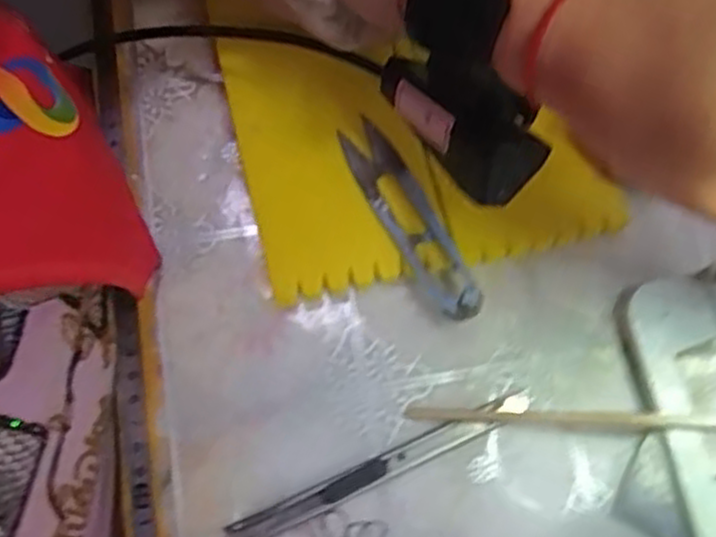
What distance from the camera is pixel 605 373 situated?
0.338 m

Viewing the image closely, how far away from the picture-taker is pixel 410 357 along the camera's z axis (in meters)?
0.335

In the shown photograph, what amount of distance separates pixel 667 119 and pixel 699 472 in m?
0.172

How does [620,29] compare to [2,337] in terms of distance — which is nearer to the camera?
[620,29]

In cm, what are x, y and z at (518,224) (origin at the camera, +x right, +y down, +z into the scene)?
(7.0, -1.9, 34.1)

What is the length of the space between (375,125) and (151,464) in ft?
0.579

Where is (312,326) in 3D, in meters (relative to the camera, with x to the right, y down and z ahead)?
(-0.020, 0.025, 0.339)

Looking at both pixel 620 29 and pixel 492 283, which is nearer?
pixel 620 29

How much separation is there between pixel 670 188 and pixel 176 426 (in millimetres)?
216

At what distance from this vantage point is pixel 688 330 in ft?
1.056

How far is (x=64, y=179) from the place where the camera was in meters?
0.282

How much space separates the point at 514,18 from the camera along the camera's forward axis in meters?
0.242

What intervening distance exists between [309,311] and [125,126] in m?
0.128

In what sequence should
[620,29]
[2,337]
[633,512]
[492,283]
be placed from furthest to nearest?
[492,283], [633,512], [2,337], [620,29]

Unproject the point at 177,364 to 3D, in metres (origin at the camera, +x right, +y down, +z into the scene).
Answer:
(-0.077, 0.041, 0.336)

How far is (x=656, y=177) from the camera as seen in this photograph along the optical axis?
8.56 inches

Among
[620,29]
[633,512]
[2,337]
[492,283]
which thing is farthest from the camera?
[492,283]

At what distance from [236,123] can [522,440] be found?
0.631 feet

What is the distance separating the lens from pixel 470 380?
334 millimetres

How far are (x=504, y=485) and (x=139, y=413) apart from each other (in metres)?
0.155

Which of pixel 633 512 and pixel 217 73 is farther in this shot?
pixel 217 73

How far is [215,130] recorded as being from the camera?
1.214ft

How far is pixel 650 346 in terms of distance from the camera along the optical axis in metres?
0.322
